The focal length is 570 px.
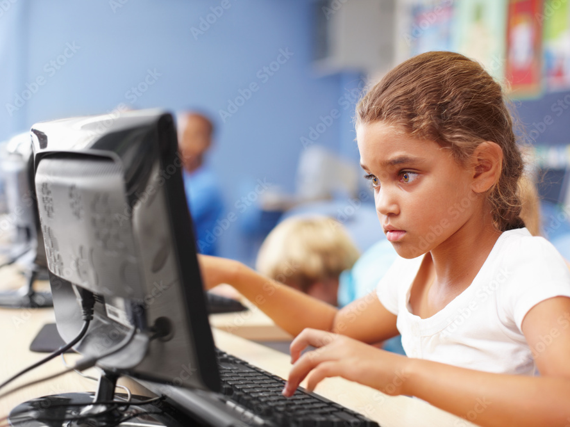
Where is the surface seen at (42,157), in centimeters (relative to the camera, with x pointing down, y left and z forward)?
(-7, 28, 68)

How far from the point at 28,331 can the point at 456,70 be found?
89 centimetres

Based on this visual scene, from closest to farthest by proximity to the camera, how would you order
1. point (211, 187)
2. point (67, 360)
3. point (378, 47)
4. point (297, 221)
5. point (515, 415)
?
point (515, 415) → point (67, 360) → point (297, 221) → point (211, 187) → point (378, 47)

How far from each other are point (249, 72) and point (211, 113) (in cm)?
52

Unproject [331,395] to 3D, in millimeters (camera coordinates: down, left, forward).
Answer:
(247, -62, 773)

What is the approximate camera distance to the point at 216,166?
16.5ft

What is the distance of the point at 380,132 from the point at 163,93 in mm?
4335

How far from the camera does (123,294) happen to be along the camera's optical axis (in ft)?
1.81

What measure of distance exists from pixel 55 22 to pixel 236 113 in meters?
1.60

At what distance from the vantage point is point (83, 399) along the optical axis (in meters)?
0.71

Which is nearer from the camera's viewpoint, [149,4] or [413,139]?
[413,139]

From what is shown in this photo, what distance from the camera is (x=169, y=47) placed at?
4.83 meters

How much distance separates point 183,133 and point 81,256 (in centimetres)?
249

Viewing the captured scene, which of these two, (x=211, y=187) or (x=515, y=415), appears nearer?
(x=515, y=415)

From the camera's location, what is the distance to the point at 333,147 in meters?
5.35

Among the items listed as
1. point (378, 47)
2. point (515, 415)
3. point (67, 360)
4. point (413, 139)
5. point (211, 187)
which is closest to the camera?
point (515, 415)

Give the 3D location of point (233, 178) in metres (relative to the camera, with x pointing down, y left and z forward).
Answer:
(-0.31, 0.46, 5.09)

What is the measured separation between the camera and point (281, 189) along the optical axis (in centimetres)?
525

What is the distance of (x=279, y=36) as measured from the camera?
203 inches

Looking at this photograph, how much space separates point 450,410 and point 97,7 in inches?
185

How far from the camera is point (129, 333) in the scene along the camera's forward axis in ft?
1.99

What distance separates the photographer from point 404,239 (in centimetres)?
74

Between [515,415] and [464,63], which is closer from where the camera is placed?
[515,415]
